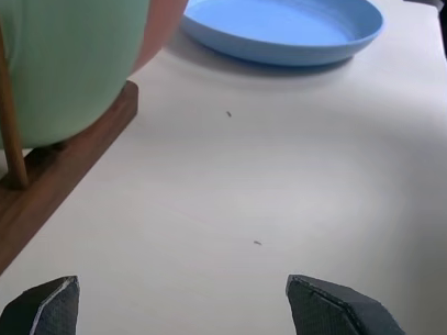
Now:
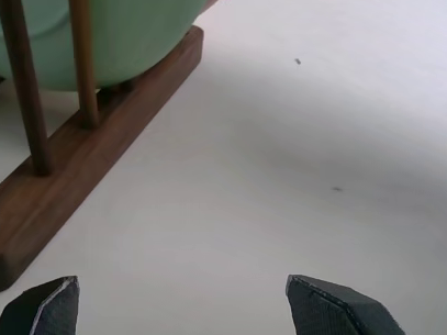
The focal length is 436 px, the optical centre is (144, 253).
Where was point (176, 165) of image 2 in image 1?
[105, 221]
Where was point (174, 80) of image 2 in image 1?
[107, 135]
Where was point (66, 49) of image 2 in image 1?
out of view
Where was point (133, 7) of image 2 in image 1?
[53, 84]
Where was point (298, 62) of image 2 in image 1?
[228, 115]
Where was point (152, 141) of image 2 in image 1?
[84, 197]
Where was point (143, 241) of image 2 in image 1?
hidden
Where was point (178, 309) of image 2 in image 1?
out of view
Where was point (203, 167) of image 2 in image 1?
[131, 223]
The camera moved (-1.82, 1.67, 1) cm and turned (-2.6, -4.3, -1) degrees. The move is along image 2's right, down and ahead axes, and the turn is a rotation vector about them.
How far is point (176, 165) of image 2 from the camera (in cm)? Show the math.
Match in image 1: (105, 221)
Lens distortion: small
Without the rotation = (105, 221) rotated by (2.6, 4.3, 1) degrees = (138, 201)
Parallax in x = 138 - 176 = -38 px
Pixels from centre = 138 - 144 = -6 px
Depth = (focal length · move right - pixels from centre · move ahead) / parallax = (436 · (-1.82) - (-6) · 1) / (-38) = (-793.52 - (-6)) / (-38) = -787.52 / (-38) = 20.7 cm
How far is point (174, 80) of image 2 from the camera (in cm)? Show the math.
Match in image 1: (107, 135)
Lens distortion: small
Without the rotation = (107, 135) rotated by (2.6, 4.3, 1) degrees = (142, 114)
Parallax in y = 114 - 80 = 34 px
Pixels from centre = 114 - 253 = -139 px
Depth = (focal length · move down - pixels from centre · move ahead) / parallax = (436 · 1.67 - (-139) · 1) / 34 = (728.12 - (-139)) / 34 = 867.12 / 34 = 25.5 cm
